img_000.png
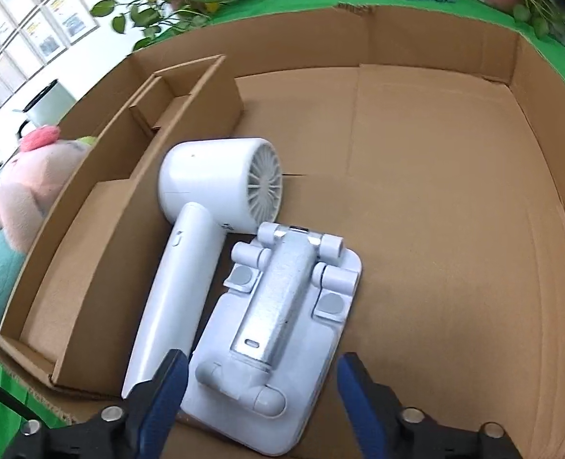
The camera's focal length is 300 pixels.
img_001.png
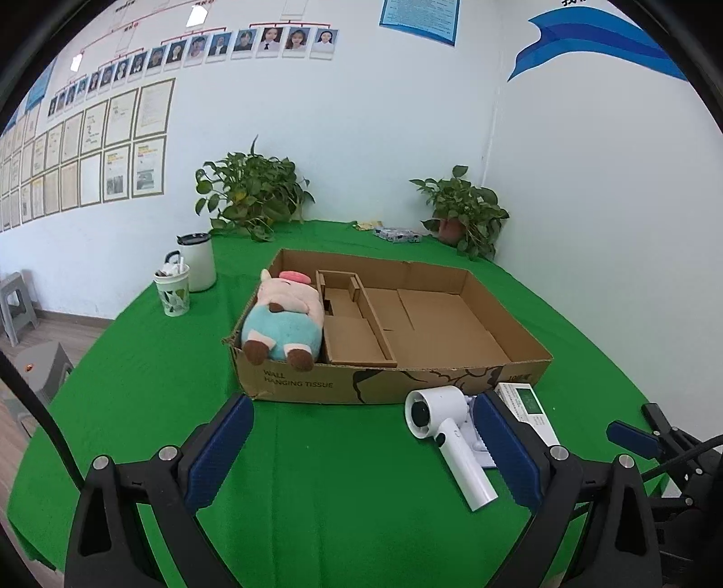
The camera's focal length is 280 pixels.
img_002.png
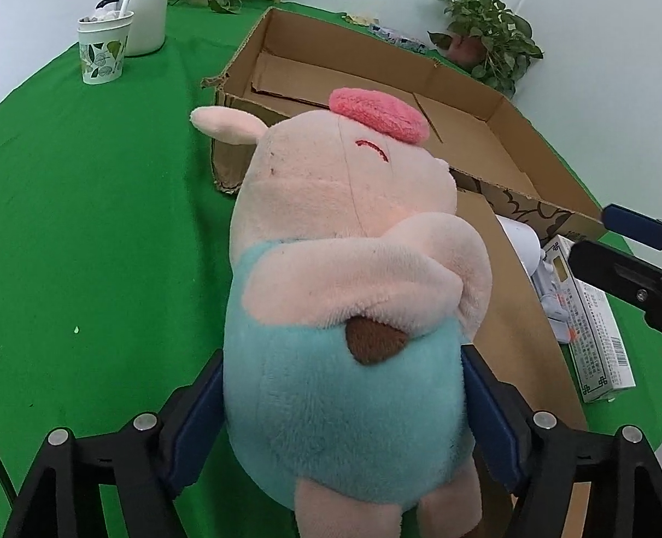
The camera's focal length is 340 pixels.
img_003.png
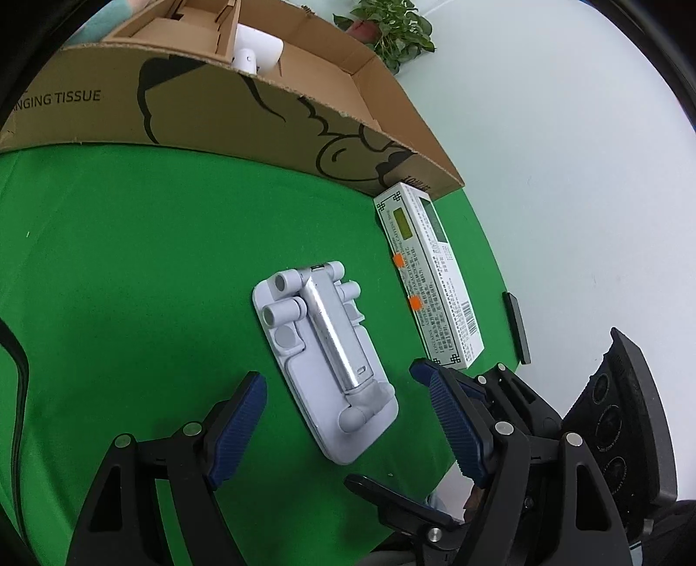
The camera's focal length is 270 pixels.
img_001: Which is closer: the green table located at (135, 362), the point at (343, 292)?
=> The green table located at (135, 362).
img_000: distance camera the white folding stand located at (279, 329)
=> 12.3 cm.
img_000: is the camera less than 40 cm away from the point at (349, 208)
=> Yes.
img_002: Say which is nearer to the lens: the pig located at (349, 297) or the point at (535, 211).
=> The pig located at (349, 297).
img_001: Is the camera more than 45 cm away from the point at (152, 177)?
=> Yes.
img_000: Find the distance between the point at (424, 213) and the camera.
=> 16.7 cm.
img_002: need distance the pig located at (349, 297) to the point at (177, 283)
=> 15.5 cm.
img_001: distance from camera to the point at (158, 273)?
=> 43.2 cm.
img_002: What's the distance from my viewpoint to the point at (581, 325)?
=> 26.9 cm.
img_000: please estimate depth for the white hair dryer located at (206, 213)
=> 15.8 cm.
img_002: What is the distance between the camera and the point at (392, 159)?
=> 12.1 cm.
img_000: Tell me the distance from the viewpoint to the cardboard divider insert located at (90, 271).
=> 12.3 cm.
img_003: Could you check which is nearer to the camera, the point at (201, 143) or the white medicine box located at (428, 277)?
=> The point at (201, 143).
